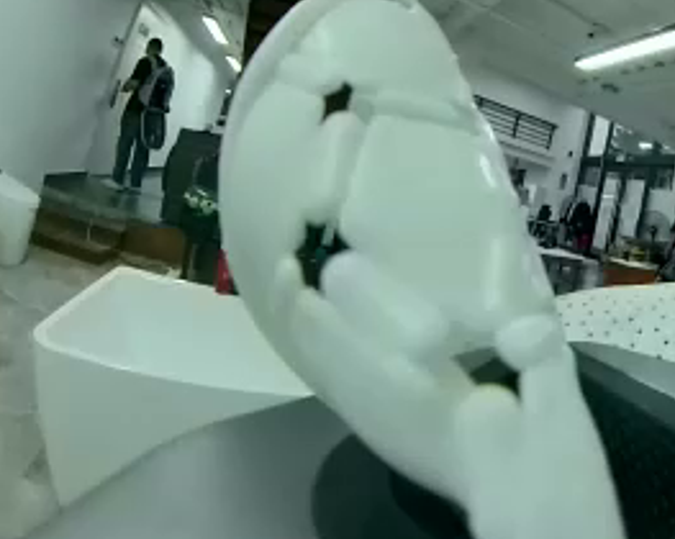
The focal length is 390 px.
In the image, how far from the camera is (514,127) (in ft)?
14.81

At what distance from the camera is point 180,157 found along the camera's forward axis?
3.56m

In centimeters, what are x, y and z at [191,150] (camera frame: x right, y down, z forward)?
(-132.0, -96.2, 354.6)

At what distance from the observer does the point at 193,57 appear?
5.42 m

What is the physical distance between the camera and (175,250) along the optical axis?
141.46 inches

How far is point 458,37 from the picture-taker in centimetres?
339.6

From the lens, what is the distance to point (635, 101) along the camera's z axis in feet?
10.48

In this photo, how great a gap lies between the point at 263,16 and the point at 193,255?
8.171 feet

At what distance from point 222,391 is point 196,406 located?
0.283ft

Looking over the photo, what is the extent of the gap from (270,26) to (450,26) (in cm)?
202.9

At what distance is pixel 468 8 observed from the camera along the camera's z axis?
8.674ft

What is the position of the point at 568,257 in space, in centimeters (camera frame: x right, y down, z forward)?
(247.8, -2.5, 382.6)

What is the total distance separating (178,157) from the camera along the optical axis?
11.692 feet

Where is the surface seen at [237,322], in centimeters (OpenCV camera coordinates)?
(-36.1, 19.1, 155.1)

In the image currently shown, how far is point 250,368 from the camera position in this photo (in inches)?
49.44
